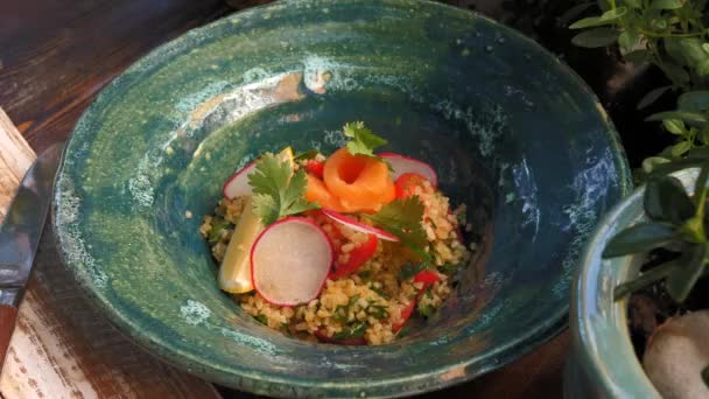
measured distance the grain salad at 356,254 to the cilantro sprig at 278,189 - 42 millimetres
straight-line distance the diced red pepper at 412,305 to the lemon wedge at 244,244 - 73 millimetres
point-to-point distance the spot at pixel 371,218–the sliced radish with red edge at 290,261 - 37 millimetres
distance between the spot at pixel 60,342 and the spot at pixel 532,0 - 269 millimetres
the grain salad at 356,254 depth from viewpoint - 466 millimetres
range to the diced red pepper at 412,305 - 468 millimetres
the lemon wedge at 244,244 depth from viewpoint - 469 millimetres
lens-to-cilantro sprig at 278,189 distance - 467 millimetres
